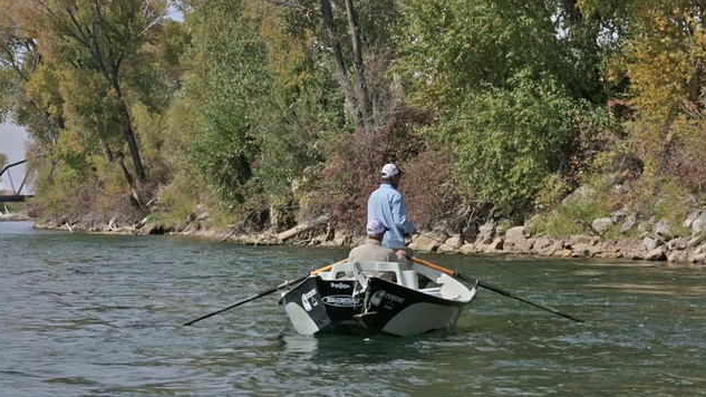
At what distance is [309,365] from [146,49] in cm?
5427

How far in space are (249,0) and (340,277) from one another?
27399mm

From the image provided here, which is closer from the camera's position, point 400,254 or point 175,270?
point 400,254

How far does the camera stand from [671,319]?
1523 cm

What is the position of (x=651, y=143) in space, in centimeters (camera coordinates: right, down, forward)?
(788, -146, 2808)

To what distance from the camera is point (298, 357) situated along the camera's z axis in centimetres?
1258

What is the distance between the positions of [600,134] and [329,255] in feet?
28.5

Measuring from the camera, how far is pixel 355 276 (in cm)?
1308

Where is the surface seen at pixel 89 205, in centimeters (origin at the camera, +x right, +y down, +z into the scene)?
(-1634, 45, 6604)

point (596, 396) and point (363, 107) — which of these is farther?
point (363, 107)

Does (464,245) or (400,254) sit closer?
(400,254)

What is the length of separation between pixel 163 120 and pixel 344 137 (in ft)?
92.3

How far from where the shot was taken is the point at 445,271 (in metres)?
15.8

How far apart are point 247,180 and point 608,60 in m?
19.5

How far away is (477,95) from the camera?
32.4 metres

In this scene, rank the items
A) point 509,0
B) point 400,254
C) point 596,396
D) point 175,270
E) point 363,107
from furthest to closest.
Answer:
point 363,107 > point 509,0 > point 175,270 > point 400,254 > point 596,396

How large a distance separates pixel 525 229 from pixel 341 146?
8375 mm

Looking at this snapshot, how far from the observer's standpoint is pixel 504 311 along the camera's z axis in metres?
17.0

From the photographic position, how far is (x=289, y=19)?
4022cm

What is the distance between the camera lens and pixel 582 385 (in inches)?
425

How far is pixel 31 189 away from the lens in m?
77.7

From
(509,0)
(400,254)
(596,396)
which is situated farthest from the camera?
(509,0)

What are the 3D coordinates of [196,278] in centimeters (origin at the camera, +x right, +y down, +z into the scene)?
(-351, 179, 2391)
